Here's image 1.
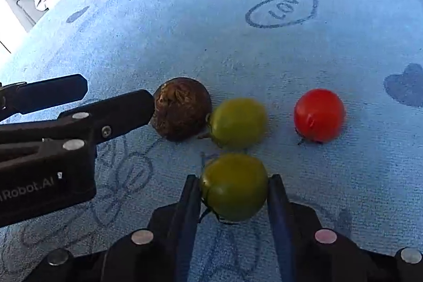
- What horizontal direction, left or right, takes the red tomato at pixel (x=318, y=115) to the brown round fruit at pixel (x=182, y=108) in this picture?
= left
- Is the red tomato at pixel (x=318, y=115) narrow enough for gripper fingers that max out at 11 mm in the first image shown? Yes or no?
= no
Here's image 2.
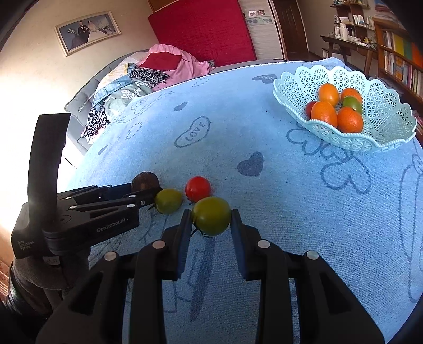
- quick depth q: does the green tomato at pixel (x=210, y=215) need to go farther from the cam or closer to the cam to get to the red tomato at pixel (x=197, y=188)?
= farther
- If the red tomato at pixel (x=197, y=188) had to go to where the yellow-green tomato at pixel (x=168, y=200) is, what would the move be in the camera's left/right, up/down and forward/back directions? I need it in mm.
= 33 left, 14 down, 6 forward
